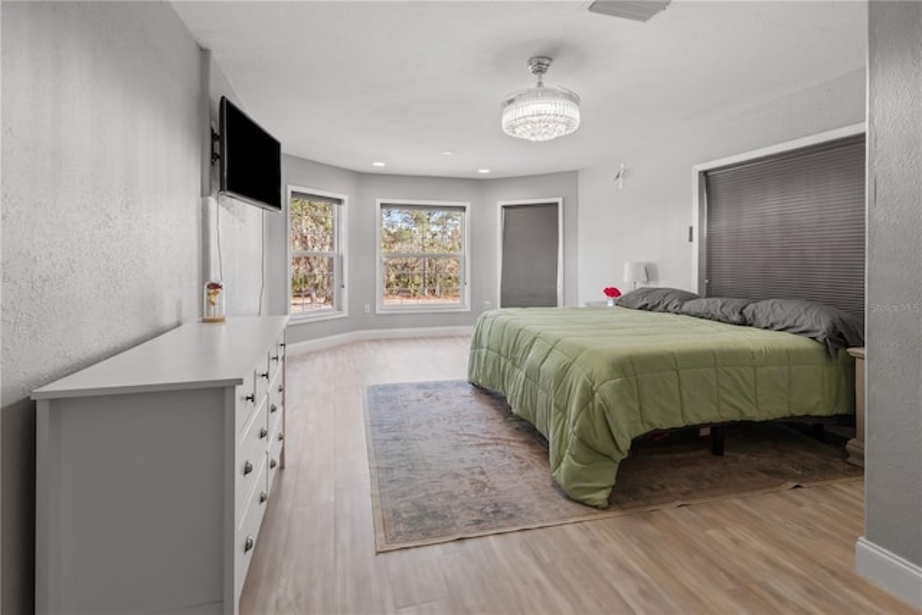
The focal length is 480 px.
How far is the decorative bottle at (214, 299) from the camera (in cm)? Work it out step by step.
Edge pixels: (213, 281), (213, 322)
Actual size ≈ 22.3 cm
Size in the image = 322 − 281 = 41 px
Distance = focal length × actual size ÷ size in the image = 480 × 22.3 ÷ 41 = 261.1 cm
